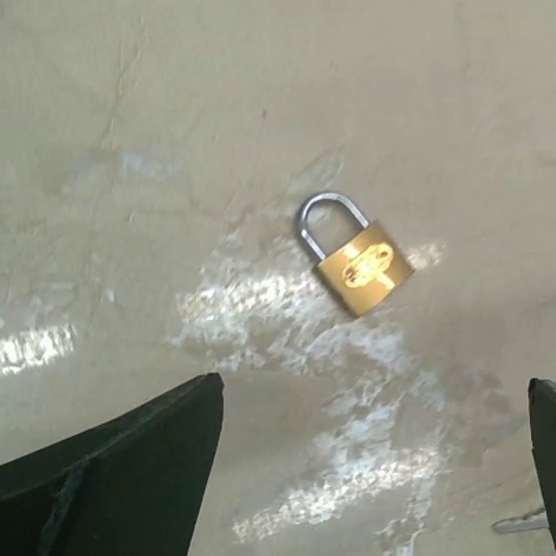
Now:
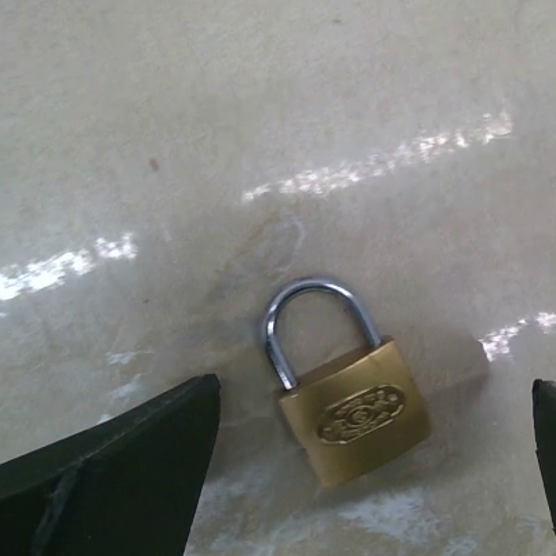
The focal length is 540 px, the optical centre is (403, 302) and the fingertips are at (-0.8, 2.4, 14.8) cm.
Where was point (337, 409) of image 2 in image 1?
[353, 262]
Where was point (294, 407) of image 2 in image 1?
[326, 265]
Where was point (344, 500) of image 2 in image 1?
[354, 332]
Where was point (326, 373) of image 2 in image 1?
[342, 246]
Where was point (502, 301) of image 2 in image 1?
[453, 224]
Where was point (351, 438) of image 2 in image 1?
[362, 280]
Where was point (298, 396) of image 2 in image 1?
[327, 260]
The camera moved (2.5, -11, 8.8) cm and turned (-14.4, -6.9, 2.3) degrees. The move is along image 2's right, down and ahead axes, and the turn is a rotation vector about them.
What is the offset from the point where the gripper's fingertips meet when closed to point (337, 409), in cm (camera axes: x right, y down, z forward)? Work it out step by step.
Same point in image 1: (353, 262)
Lens distortion: small
With the camera's turn undone = (353, 262) rotated by (14.4, 6.9, -2.3) degrees = (413, 121)
Shift in y = 121 - 409 = -288 px
Pixels from centre = 121 - 302 = -181 px
Depth = (focal length × move down - pixels from centre × move ahead) / shift = (540 × (-11) - (-181) × 8.8) / (-288) = (-5940 - (-1592.8)) / (-288) = -4347.2 / (-288) = 15.1 cm
Right of the camera = (x - centre x) × depth / focal length = (337 - 403) × 15.1 / 540 = -1.8 cm
Down from the camera = (y - centre y) × depth / focal length = (409 - 302) × 15.1 / 540 = 3.0 cm
Offset = (right, down, depth) - fingertips = (-1.8, 3.0, 15.1) - (-0.8, 2.4, 14.8) = (-1.0, 0.6, 0.3) cm
Would closing now pinch that exact spot? yes
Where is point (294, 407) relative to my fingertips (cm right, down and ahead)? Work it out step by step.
Same point in image 1: (326, 265)
Lens distortion: small
With the camera's turn undone = (326, 265) rotated by (14.4, 6.9, -2.3) degrees = (385, 126)
Shift in y = 126 - 407 = -281 px
Pixels from centre = 126 - 302 = -176 px
Depth = (focal length × move down - pixels from centre × move ahead) / shift = (540 × (-11) - (-176) × 8.8) / (-281) = (-5940 - (-1548.8)) / (-281) = -4391.2 / (-281) = 15.6 cm
Right of the camera = (x - centre x) × depth / focal length = (294 - 403) × 15.6 / 540 = -3.1 cm
Down from the camera = (y - centre y) × depth / focal length = (407 - 302) × 15.6 / 540 = 3.0 cm
Offset = (right, down, depth) - fingertips = (-3.1, 3.0, 15.6) - (-0.8, 2.4, 14.8) = (-2.3, 0.6, 0.8) cm
Would closing now pinch that exact spot? maybe
